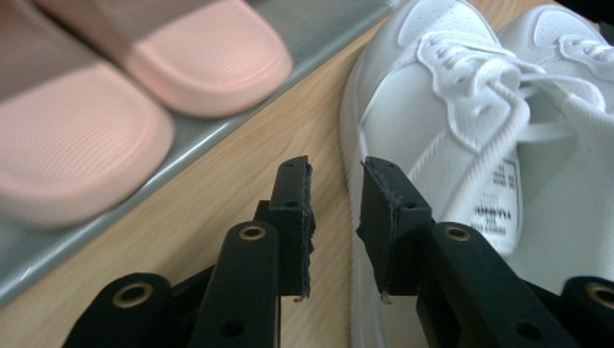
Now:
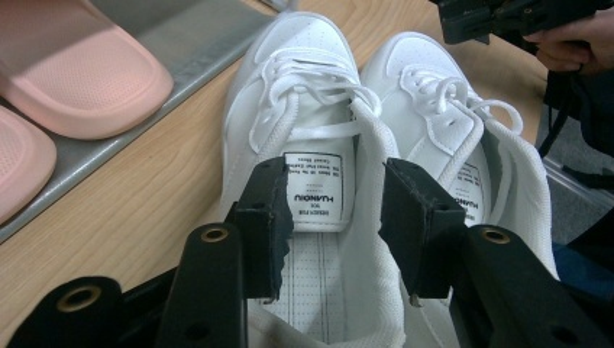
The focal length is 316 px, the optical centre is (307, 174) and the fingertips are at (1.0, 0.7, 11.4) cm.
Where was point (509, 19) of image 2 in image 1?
out of view
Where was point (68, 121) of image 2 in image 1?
[189, 95]
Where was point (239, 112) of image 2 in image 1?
[388, 100]
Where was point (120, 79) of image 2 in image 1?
[245, 52]
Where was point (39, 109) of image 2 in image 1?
[159, 80]
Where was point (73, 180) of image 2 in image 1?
[182, 162]
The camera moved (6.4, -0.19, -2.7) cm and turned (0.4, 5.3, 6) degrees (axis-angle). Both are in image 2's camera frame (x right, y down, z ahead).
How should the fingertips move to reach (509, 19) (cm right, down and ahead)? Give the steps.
Same point in image 1: out of view, so can't triangulate
Depth by eye ≈ 26.8 cm
Right of the camera ≈ 17.4 cm
Down from the camera ≈ -13.3 cm
From the fingertips = (right, down, depth) - fingertips = (17.4, -13.3, 26.8) - (1.0, 0.7, 11.4) = (16.4, -14.0, 15.4) cm
Would closing now pinch that exact spot? no
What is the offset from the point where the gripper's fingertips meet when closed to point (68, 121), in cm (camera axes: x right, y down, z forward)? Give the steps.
Same point in image 1: (189, 95)
Lens distortion: small
Without the rotation = (189, 95) rotated by (-0.4, -5.3, -6) degrees = (147, 109)
Disparity in x = 147 - 68 = 79 px
Pixels from centre = 147 - 307 = -160 px
Depth = (focal length · move right - pixels from centre · move ahead) / disparity = (316 · 6.4 - (-160) · (-2.7)) / 79 = (2022.4 - 432) / 79 = 1590.4 / 79 = 20.1 cm
Right of the camera ≈ -15.4 cm
Down from the camera ≈ -3.4 cm
From the fingertips = (right, down, depth) - fingertips = (-15.4, -3.4, 20.1) - (1.0, 0.7, 11.4) = (-16.4, -4.1, 8.7) cm
Would closing now pinch that exact spot? no
